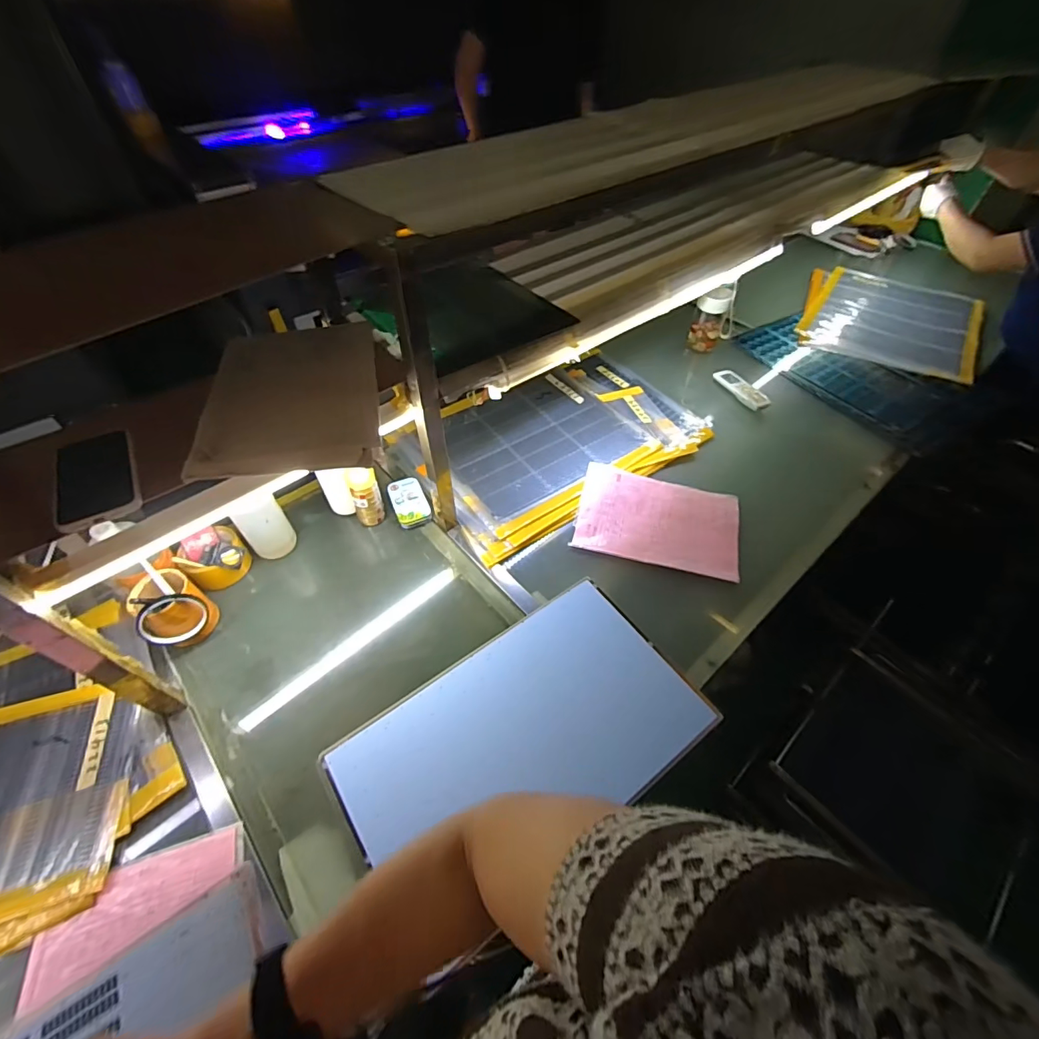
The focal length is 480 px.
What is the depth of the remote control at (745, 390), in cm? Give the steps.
Opposite edges: (715, 371), (766, 408)
Physical size across the view: about 15.2 cm
Size in pixels = sqrt((766 - 715)^2 + (408 - 371)^2) = 63 px
Depth = focal length * physical size / size in pixels = 480 * 15.2 / 63 = 115.8 cm
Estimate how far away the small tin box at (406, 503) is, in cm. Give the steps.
Opposite edges: (400, 479), (418, 526)
Physical size across the view: about 9.8 cm
Size in pixels = sqrt((418 - 400)^2 + (526 - 479)^2) = 50 px
Depth = focal length * physical size / size in pixels = 480 * 9.8 / 50 = 94.1 cm
